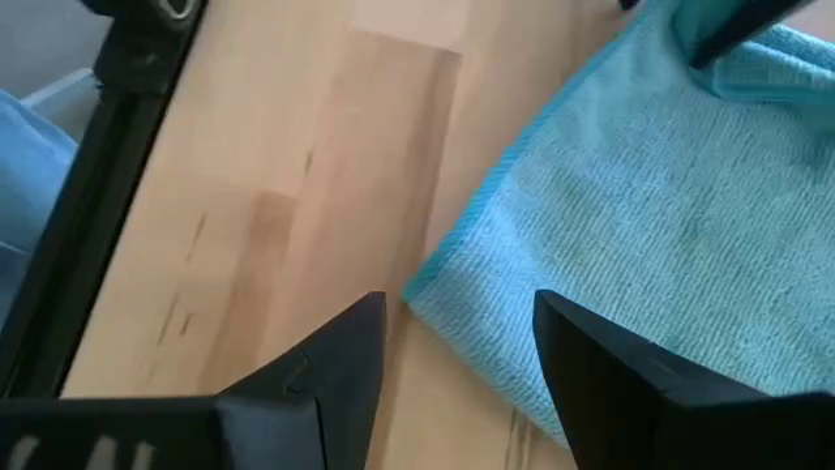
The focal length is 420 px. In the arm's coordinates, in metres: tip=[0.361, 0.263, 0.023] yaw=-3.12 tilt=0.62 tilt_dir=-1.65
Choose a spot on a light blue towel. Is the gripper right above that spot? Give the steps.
Light blue towel: pixel (650, 209)
Going straight down, the gripper lands at: (454, 314)
Gap right in the picture: about 0.072 m
Gap up in the picture: about 0.038 m
Picture right, in the arm's axes = (cos(yaw), sin(yaw)) = (cos(-3.12), sin(-3.12)) = (-1.000, -0.022)
Picture up, in the arm's axes = (-sin(yaw), cos(yaw)) = (0.022, -1.000)
Move = gap right * picture right + gap up * picture up = 0.072 * (-1.000, -0.022) + 0.038 * (0.022, -1.000) = (-0.071, -0.040) m
Target = tip + move = (0.361, 0.263) + (-0.071, -0.040) = (0.290, 0.223) m
Distance to move = sqrt((-0.071)^2 + (-0.040)^2) = 0.081 m
Lined up (within 0.02 m)? 0.081 >= 0.02, so no
